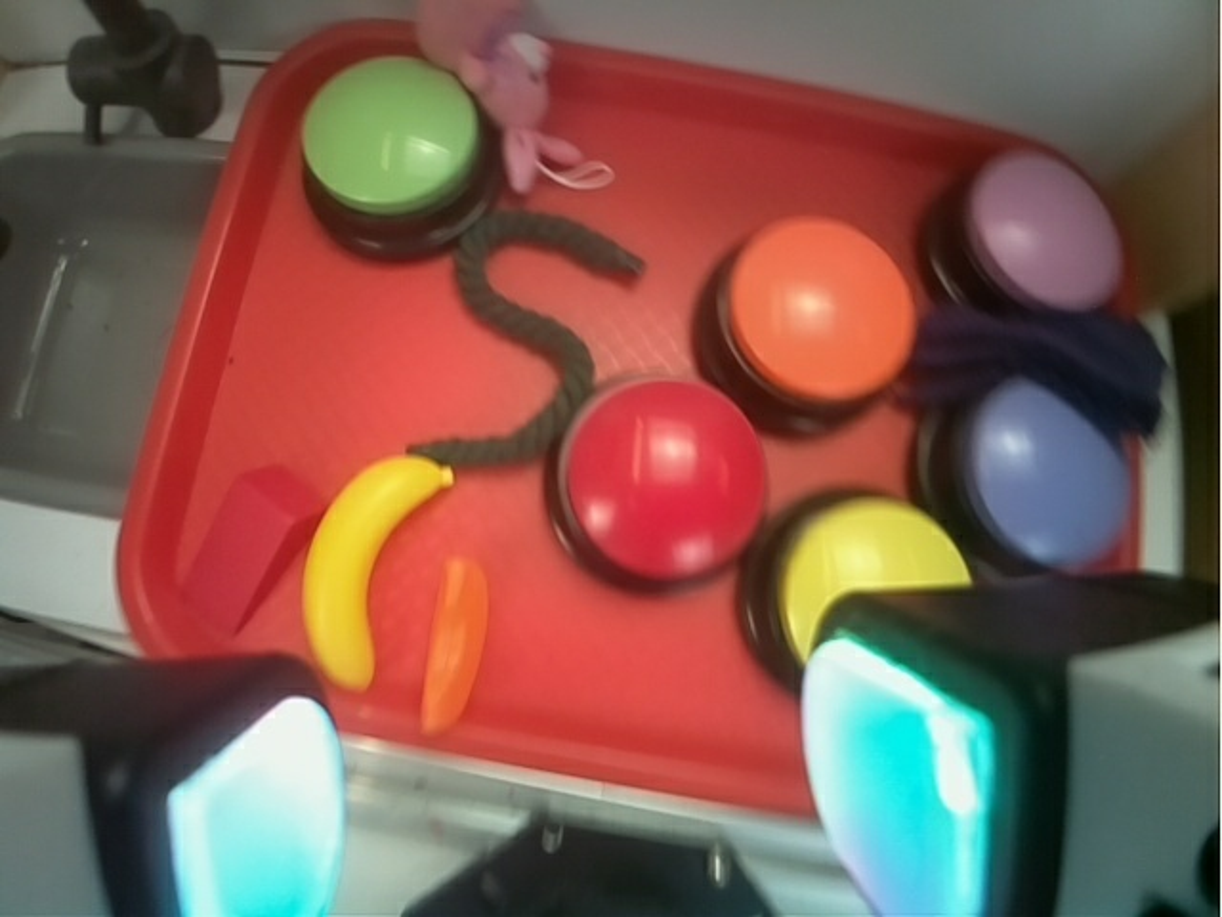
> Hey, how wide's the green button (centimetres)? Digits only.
7.1
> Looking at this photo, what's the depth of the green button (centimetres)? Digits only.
24.3
